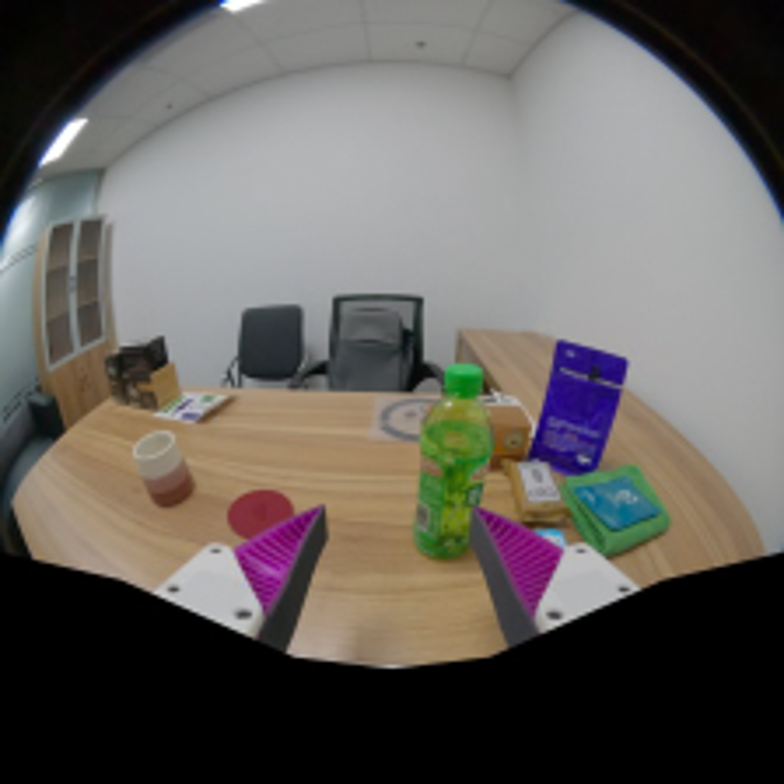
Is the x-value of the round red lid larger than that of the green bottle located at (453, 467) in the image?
No
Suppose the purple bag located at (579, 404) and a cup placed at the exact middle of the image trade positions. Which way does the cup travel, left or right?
Right
